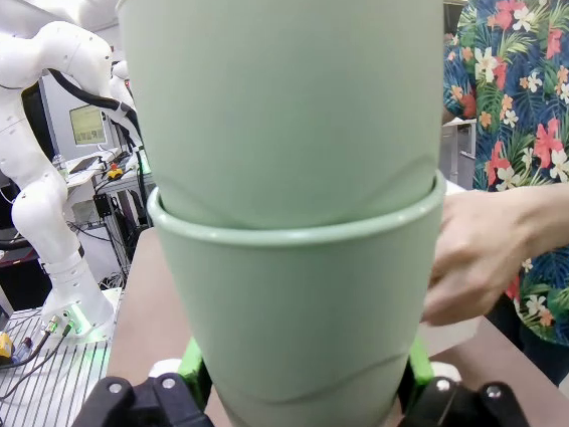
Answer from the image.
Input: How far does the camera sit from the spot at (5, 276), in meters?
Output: It's 1.777 meters away.
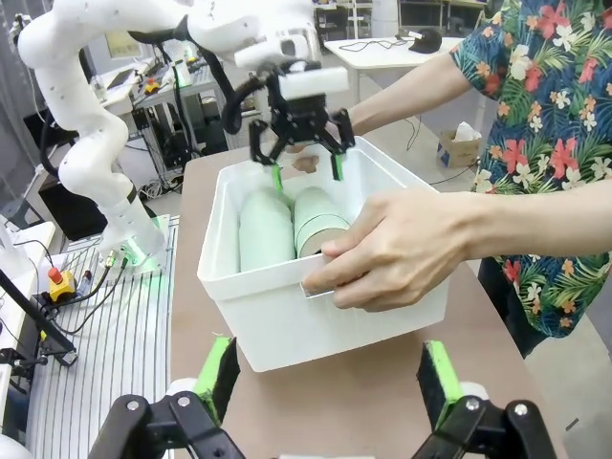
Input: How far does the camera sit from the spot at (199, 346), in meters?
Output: It's 0.587 meters away.
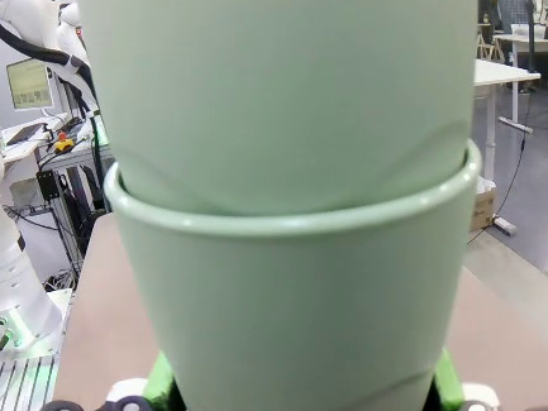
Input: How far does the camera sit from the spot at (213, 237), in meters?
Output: It's 0.069 meters away.
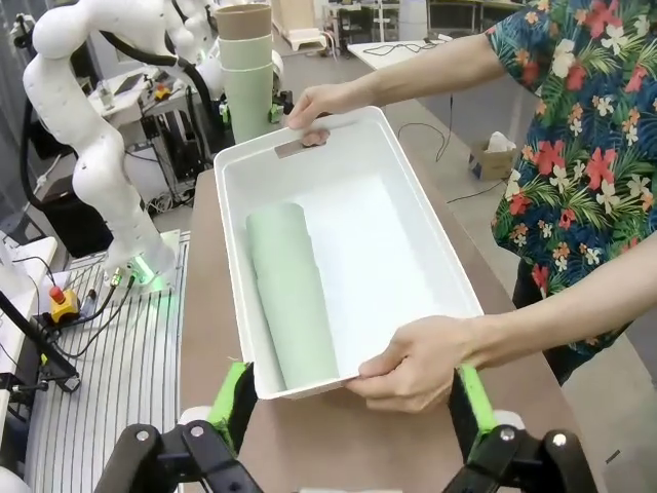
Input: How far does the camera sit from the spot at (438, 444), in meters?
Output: It's 0.464 meters away.
